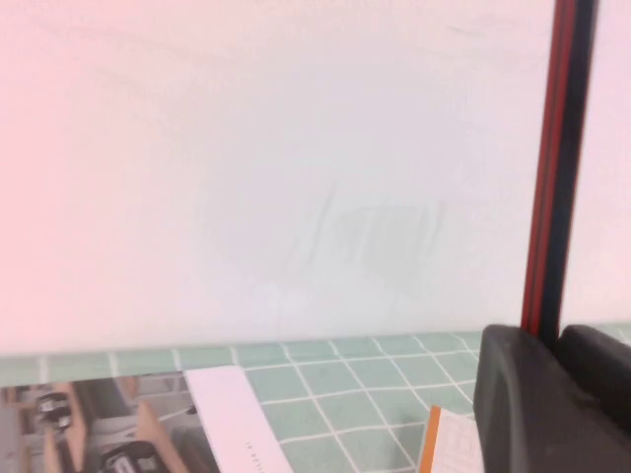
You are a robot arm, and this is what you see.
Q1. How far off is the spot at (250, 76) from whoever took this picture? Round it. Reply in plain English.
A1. Close to 41 cm.

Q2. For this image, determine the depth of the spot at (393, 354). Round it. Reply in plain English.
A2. I'd say 56 cm.

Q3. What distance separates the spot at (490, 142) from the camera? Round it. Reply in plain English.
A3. It's 52 cm away.

